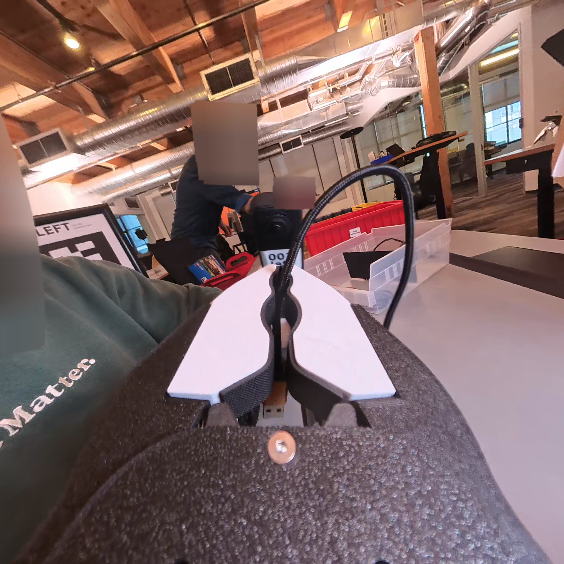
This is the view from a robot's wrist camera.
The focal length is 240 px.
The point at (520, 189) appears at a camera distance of 4.39 meters.
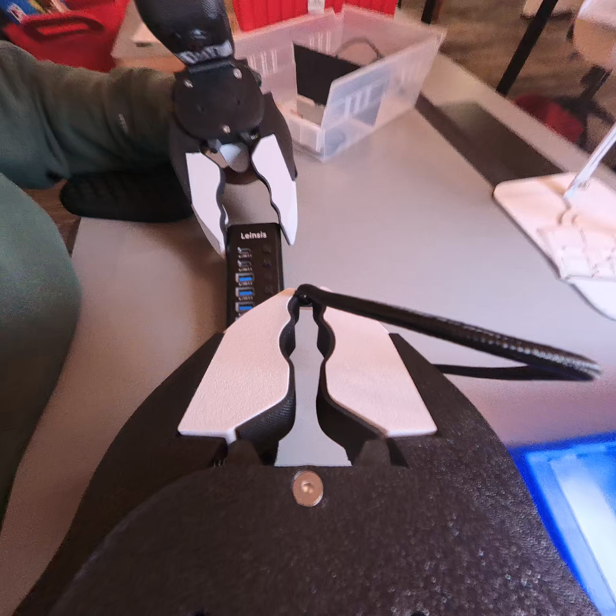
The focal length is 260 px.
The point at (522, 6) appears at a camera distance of 3.62 meters.
